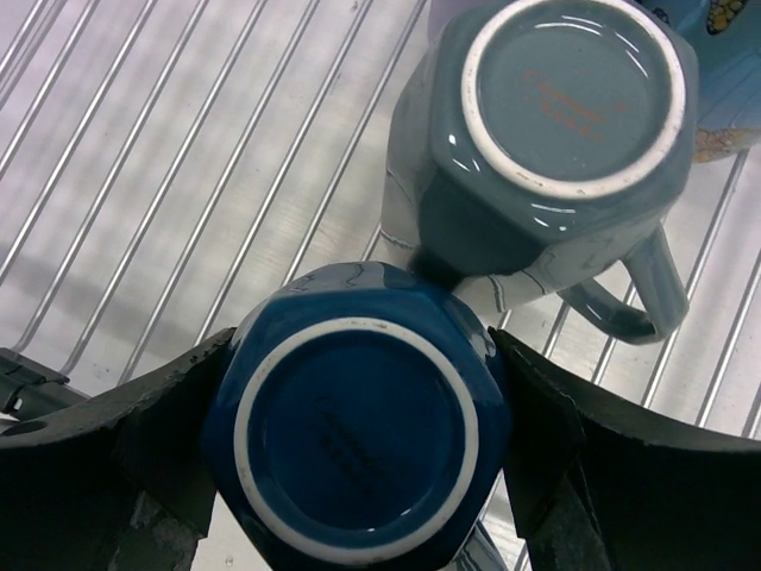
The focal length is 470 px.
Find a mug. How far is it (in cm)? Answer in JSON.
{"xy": [542, 136], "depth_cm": 9.4}
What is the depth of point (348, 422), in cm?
9.0
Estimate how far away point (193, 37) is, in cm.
26.4
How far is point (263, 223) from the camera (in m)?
0.253
